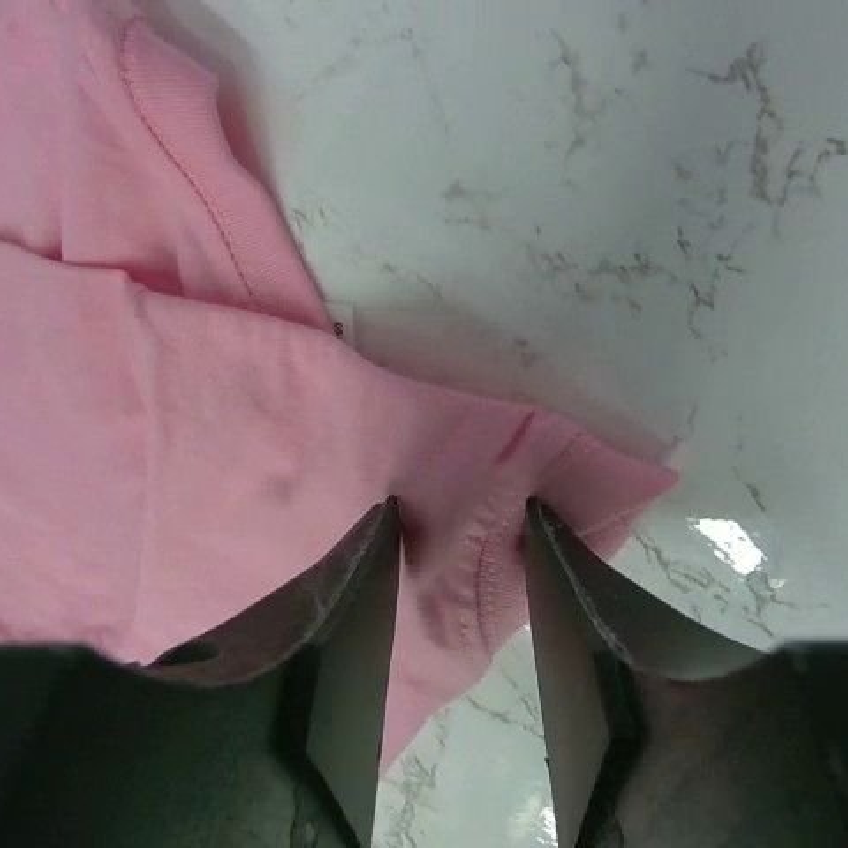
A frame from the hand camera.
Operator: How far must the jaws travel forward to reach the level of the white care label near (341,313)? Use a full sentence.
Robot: In the gripper's forward direction, the gap from the tips to the white care label near (341,313) measures 1.7 inches.
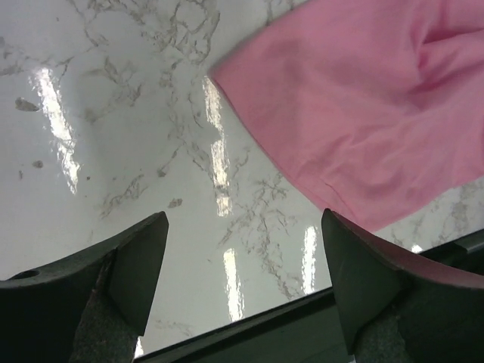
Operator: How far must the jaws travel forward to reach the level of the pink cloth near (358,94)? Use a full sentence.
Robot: In the gripper's forward direction, the gap from the tips to the pink cloth near (358,94) measures 4.8 inches.
